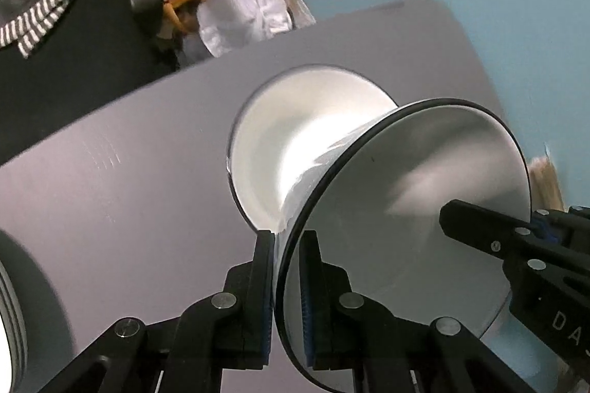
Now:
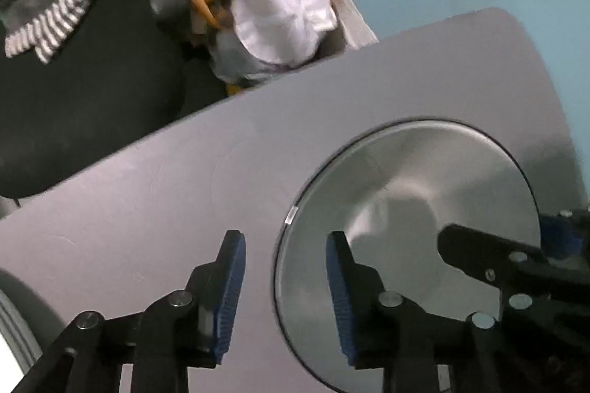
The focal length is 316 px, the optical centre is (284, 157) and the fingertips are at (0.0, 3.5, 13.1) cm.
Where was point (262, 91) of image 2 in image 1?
[219, 64]
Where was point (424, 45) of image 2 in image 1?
[353, 27]
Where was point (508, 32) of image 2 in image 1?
[434, 16]
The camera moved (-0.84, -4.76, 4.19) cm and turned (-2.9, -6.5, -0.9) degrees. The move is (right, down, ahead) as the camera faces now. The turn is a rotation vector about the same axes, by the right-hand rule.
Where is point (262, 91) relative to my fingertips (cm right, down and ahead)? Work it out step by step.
In image 1: (219, 64)
Lens distortion: too large to triangulate
Depth by eye ≈ 19.5 cm
Right of the camera = (x − centre x) × depth ÷ focal length = (262 − 284) × 19.5 ÷ 316 = -1.4 cm
Down from the camera = (y − centre y) × depth ÷ focal length = (91 − 157) × 19.5 ÷ 316 = -4.1 cm
Offset = (right, down, depth) − fingertips = (-1.4, -4.1, 19.5) − (0.0, 3.5, 13.1) = (-1.4, -7.6, 6.4) cm
Would the fingertips close on that exact spot? no
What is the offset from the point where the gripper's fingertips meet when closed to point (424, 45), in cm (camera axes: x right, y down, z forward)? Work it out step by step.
In image 1: (353, 27)
Lens distortion: significant, but it mostly cancels in the depth
Corrected for the turn = (353, 27) rotated by (2.9, 6.5, 0.9) degrees = (396, 5)
Disparity in y = 5 − 45 = -40 px
Pixels from centre = 5 − 157 = -152 px
Depth = (focal length × move down − pixels from centre × move ahead) ÷ disparity = (316 × (-4.76) − (-152) × 4.19) ÷ (-40) = (-1504.16 − (-636.88)) ÷ (-40) = -867.28 ÷ (-40) = 21.7 cm
Right of the camera ≈ 10.8 cm
Down from the camera ≈ -8.6 cm
Offset = (right, down, depth) − fingertips = (10.8, -8.6, 21.7) − (0.0, 3.5, 13.1) = (10.8, -12.1, 8.6) cm
Would the fingertips close on that exact spot? no
